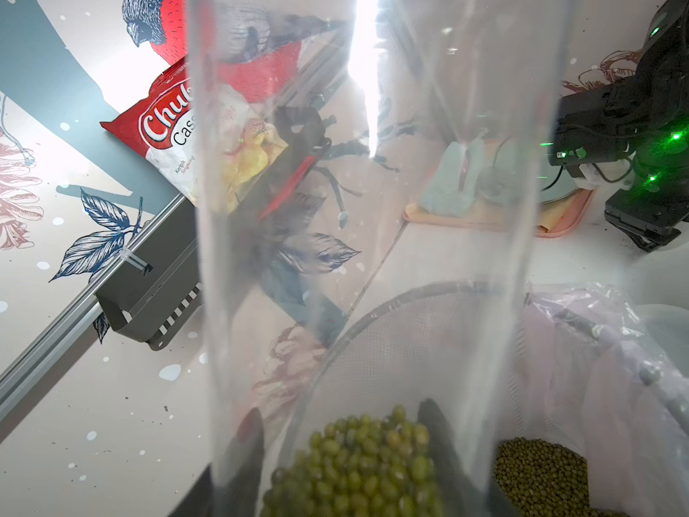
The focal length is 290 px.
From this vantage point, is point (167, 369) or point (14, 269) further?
point (167, 369)

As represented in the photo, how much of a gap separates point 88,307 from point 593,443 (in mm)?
579

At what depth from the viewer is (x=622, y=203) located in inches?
14.12

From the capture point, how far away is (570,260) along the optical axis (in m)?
0.460

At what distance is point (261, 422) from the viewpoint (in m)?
0.402

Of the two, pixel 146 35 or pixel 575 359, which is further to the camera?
pixel 146 35

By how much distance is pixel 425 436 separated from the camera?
0.076 m

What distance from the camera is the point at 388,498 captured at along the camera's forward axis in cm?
7.0

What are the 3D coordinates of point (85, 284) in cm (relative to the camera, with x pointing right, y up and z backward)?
(-40.6, -3.7, -44.0)

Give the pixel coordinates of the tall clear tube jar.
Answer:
[370,224]

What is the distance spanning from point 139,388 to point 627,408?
0.623 m

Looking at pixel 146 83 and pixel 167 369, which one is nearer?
pixel 146 83

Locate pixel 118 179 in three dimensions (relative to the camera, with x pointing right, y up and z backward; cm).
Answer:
(-36.4, 12.0, -45.2)

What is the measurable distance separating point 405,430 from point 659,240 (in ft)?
1.408

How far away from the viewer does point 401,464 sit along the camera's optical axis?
0.237ft

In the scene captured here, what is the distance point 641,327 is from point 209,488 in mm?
232

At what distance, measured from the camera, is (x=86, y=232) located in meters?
0.435

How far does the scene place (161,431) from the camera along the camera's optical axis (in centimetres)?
52.4
